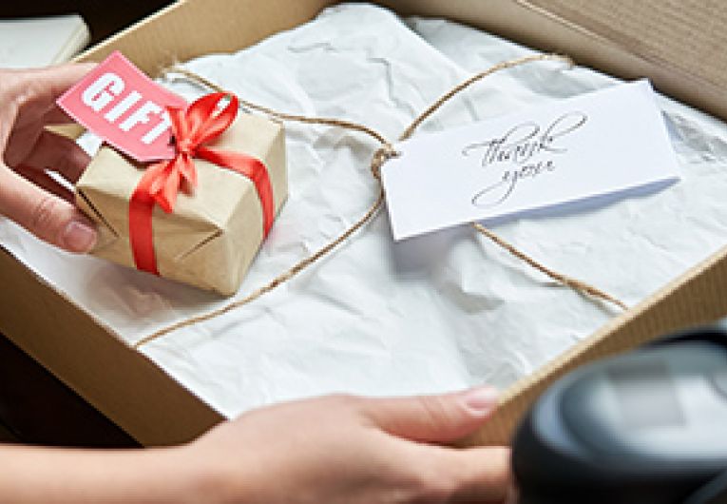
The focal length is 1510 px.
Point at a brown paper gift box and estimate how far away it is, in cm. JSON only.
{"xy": [198, 215], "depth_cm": 64.2}
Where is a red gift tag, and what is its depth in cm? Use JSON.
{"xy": [124, 108], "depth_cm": 68.8}
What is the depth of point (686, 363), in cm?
45.9
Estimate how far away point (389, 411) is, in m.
0.562
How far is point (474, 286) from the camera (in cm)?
65.4
